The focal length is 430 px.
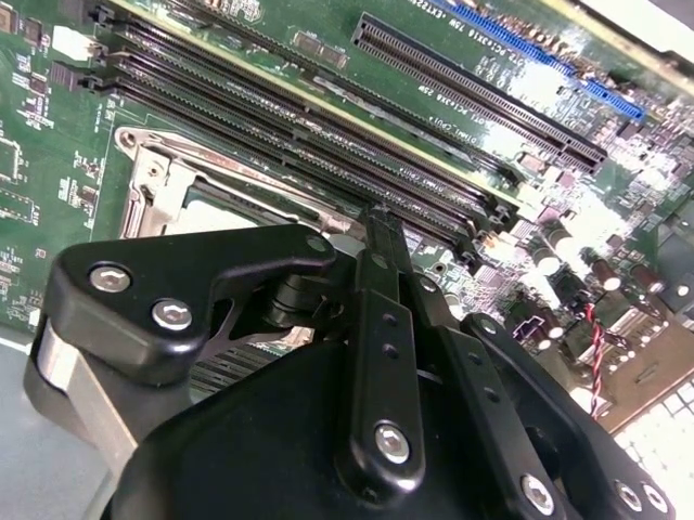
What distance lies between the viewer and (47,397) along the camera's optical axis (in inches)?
3.06

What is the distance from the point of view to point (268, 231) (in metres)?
0.114

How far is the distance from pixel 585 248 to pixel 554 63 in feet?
0.245

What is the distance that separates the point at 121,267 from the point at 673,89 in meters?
0.102

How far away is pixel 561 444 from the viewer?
0.093 metres

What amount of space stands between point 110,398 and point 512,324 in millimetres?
154

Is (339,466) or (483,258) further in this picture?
(483,258)

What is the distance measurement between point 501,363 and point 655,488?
0.038 m

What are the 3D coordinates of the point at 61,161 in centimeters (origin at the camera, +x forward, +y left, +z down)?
(15.8, 10.6, -3.5)

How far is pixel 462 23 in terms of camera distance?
128 mm

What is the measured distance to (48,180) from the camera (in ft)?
0.533

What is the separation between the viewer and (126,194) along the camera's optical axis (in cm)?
16.4

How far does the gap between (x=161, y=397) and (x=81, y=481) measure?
5.60 inches

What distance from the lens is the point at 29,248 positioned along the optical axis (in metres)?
0.179

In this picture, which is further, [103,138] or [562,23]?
[103,138]

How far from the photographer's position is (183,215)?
0.523 ft

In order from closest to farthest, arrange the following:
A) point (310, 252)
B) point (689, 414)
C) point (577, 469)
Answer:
point (577, 469)
point (310, 252)
point (689, 414)

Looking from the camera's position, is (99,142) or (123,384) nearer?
(123,384)

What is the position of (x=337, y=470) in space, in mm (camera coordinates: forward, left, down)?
(64, 1, 32)

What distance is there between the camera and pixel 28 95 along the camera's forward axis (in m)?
0.146

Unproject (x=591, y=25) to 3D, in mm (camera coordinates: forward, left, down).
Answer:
(66, -38, -36)

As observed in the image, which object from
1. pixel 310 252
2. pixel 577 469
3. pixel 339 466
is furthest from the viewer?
pixel 310 252

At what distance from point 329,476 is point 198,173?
120 millimetres
